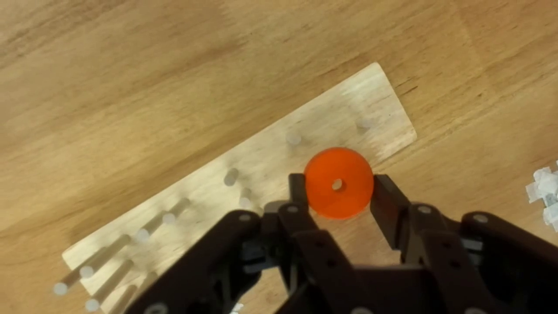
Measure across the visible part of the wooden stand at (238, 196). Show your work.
True span ~ 21.4 cm
Edge pixels: (86, 289), (399, 100)
Span in pixels = sqrt((399 - 86)**2 + (289 - 100)**2) = 366 px
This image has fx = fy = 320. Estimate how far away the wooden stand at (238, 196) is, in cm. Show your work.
Depth = focal length * true span / span in pixels = 320 * 21.4 / 366 = 18.7 cm
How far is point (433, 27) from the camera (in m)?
0.202
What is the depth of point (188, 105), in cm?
19.2
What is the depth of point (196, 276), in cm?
8.9
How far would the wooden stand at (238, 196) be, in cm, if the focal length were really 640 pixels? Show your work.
Depth = focal length * true span / span in pixels = 640 * 21.4 / 366 = 37.4 cm
